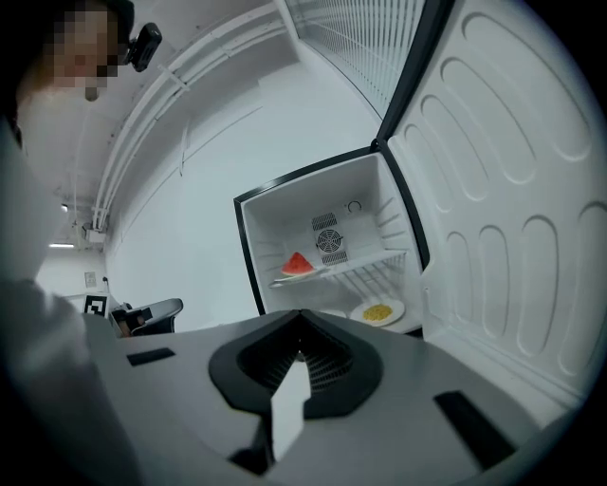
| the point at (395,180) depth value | 25cm |
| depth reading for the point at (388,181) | 28cm |
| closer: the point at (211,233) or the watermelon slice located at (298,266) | the watermelon slice located at (298,266) |
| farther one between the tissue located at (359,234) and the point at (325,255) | no tissue in this image |
